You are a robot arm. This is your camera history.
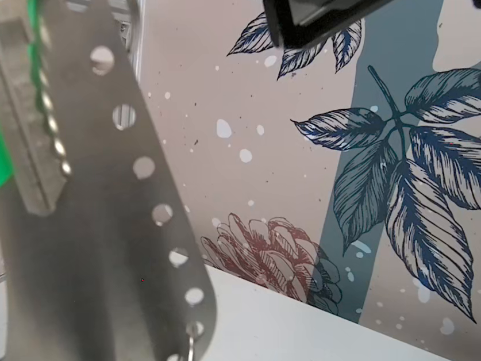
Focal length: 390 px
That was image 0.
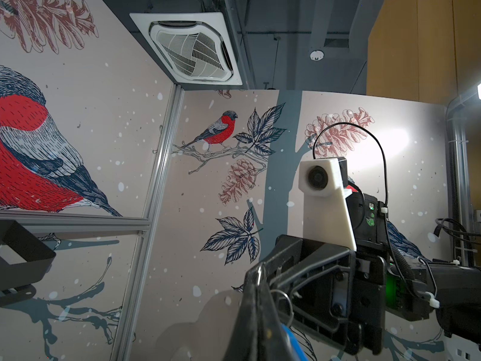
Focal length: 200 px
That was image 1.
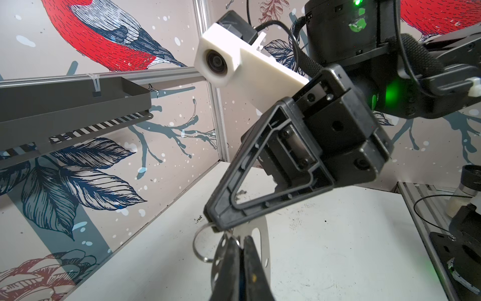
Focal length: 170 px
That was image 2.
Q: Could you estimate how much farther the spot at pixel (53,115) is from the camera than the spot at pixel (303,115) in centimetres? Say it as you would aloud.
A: thirteen centimetres
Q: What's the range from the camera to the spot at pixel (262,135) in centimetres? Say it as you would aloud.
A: eleven centimetres
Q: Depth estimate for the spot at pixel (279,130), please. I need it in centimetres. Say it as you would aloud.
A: eleven centimetres
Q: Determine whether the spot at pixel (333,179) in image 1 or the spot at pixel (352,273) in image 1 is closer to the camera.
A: the spot at pixel (352,273) in image 1
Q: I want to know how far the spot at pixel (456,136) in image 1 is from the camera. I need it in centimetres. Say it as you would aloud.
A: sixty-one centimetres
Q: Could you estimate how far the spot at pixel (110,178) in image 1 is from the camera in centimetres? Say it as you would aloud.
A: sixty-three centimetres
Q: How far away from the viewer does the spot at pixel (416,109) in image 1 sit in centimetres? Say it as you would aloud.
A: sixty-six centimetres
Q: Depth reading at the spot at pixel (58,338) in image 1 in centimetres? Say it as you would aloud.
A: fifty-four centimetres
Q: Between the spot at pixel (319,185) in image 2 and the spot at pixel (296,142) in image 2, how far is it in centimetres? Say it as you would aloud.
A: three centimetres
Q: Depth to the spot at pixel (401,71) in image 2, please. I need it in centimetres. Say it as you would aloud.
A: fifteen centimetres
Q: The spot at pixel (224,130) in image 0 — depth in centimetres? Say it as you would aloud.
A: seventy-three centimetres
